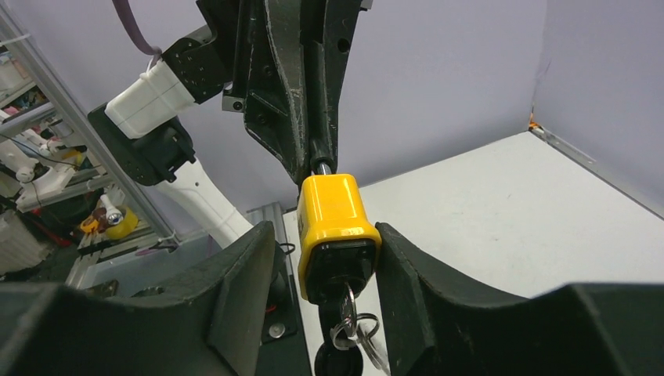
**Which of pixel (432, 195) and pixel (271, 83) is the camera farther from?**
Comparing how far pixel (432, 195) and pixel (271, 83) are from the camera, the farther is pixel (432, 195).

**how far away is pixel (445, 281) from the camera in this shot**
The z-distance from the camera to pixel (445, 281) is 0.083 m.

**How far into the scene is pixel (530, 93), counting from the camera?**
The camera depth at pixel (530, 93) is 0.903 m.

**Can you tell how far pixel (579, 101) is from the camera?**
Pixel (579, 101) is at a depth of 0.781 m.

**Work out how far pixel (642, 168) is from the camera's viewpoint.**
The distance from the camera to pixel (642, 168) is 0.682 m.

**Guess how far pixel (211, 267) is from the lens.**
Pixel (211, 267) lies at roughly 0.092 m from the camera.

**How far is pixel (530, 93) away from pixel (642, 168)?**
Pixel (530, 93) and pixel (642, 168) are 0.322 m apart.

